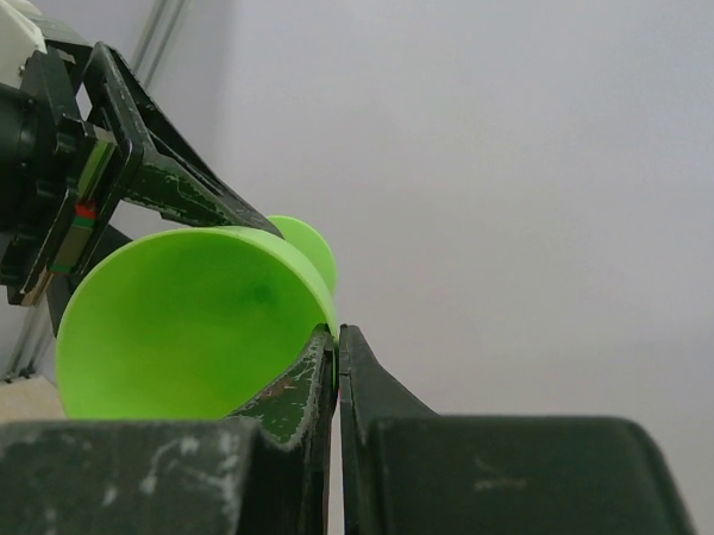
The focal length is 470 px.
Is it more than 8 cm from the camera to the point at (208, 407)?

Yes.

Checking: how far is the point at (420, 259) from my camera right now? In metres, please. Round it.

Approximately 0.58 m.

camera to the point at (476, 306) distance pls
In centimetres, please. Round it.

The camera is 57 cm from the point at (476, 306).

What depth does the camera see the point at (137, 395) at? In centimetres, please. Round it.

It's roughly 16 cm from the lens.

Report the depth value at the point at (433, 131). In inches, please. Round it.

23 in or so.

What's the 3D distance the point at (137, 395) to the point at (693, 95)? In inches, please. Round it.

Estimated: 23 in.

